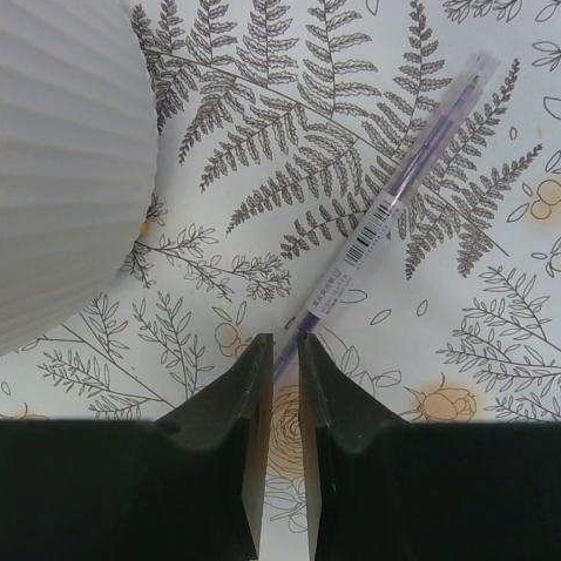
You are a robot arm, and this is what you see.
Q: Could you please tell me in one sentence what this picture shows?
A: A dark two-fingered gripper is positioned over a slim, clear-packaged item with a barcode label, lying on a white surface printed with botanical line drawings.
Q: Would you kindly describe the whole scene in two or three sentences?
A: A white surface decorated with dark line drawings of ferns, leafy sprigs and flowers, with some orange accents, fills the view. A slender item in clear packaging with a white barcode label lies diagonally across it, with one end near the tips of a black gripper at the bottom. Part of a white, ribbed, rounded object is visible at the upper left.
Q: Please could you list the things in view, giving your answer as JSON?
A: ["black gripper fingers", "slim item in clear packaging", "white barcode label", "white ribbed rounded object", "white surface with botanical print"]
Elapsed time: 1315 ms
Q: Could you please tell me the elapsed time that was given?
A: 1315 ms
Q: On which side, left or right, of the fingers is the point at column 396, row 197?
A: Right.
